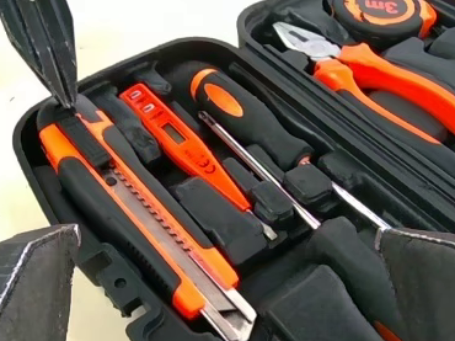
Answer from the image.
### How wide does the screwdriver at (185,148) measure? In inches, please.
I'd put it at 0.7 inches.

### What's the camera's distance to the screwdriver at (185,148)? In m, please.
Approximately 0.247 metres.

